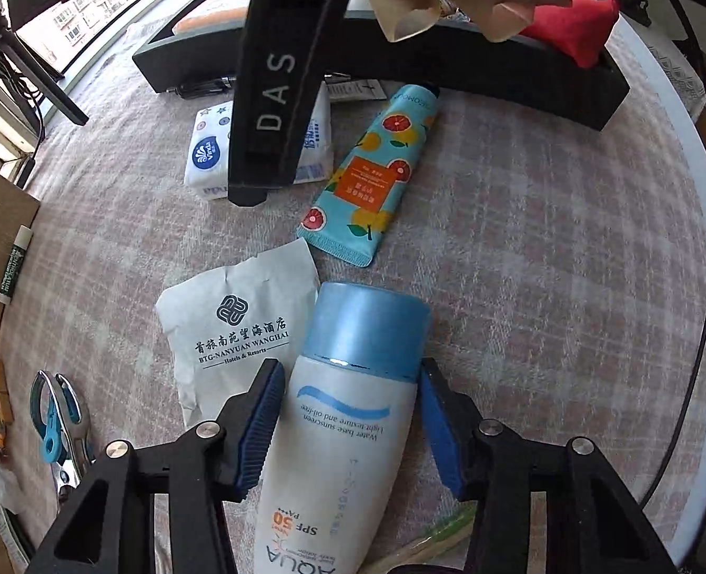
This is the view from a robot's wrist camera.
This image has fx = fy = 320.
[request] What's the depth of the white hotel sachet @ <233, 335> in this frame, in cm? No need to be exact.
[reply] 12 centimetres
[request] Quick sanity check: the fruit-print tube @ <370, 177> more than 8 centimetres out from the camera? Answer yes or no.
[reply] yes
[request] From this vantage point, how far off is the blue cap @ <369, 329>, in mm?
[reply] 101 millimetres
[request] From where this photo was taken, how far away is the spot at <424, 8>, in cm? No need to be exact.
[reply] 8 centimetres
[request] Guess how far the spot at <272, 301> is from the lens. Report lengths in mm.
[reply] 128 millimetres
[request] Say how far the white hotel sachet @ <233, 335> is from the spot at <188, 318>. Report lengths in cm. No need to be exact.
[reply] 2 centimetres
